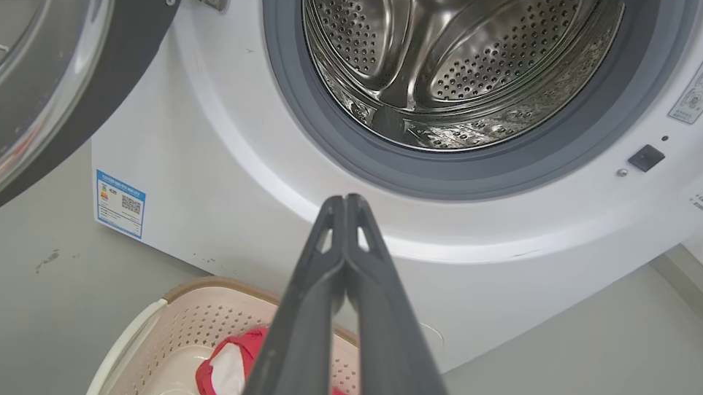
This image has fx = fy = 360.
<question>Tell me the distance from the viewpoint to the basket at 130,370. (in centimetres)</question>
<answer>36.6</answer>
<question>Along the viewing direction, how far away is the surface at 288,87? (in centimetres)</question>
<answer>34.7</answer>
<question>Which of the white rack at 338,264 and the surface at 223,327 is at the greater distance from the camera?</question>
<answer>not in this picture</answer>
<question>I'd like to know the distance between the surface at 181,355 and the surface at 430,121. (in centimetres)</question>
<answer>59.6</answer>
